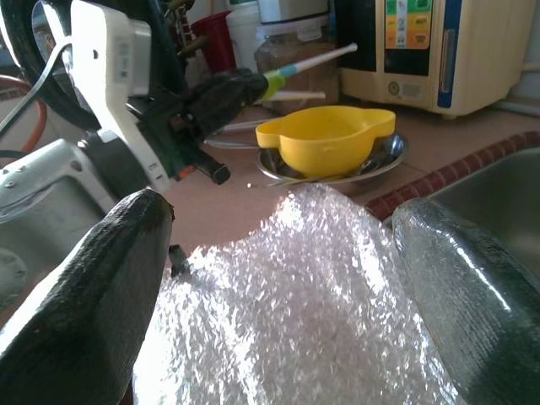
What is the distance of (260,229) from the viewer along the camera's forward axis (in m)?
0.27

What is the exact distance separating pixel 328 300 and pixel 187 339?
0.09 m

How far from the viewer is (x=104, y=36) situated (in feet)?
0.56

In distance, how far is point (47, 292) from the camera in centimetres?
5.8

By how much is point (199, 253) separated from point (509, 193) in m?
0.36

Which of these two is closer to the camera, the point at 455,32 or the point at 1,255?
the point at 1,255

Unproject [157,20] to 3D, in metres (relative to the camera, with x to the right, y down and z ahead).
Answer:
(-0.141, -0.227, 0.432)

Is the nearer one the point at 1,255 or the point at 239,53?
the point at 1,255

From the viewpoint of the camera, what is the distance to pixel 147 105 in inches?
8.07

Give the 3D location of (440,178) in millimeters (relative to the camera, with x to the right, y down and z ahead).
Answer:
(175, -19, 340)

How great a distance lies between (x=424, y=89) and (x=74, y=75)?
0.39 metres

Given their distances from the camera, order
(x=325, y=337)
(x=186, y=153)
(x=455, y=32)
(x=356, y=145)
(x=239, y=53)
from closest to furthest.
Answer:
1. (x=325, y=337)
2. (x=186, y=153)
3. (x=356, y=145)
4. (x=455, y=32)
5. (x=239, y=53)

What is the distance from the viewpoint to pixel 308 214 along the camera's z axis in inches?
10.34

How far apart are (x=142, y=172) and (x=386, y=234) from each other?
159mm

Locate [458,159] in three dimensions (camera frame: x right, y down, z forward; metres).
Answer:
(0.206, -0.041, 0.360)

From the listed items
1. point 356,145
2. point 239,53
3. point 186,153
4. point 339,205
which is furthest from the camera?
point 239,53

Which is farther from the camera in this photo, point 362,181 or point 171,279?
point 362,181

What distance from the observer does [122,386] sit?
0.223 ft

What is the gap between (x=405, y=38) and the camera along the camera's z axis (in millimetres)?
417

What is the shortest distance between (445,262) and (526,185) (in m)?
0.41

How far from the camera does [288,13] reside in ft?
1.64

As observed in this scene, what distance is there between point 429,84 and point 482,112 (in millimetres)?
94

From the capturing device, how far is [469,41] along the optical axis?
363 mm
